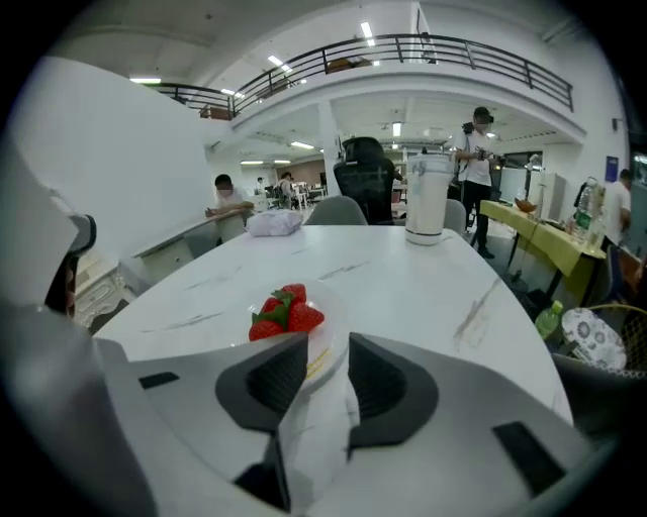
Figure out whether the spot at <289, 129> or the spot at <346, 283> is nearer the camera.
The spot at <346, 283>.
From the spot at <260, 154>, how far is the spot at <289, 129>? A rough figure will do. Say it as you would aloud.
Seventy-one inches.
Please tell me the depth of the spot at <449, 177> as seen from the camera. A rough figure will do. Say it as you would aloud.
Nine inches.
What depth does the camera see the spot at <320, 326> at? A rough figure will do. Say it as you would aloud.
Six inches.
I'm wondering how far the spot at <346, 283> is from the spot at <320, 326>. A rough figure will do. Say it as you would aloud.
Three inches.
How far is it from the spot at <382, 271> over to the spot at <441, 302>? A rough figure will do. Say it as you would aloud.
Four inches.
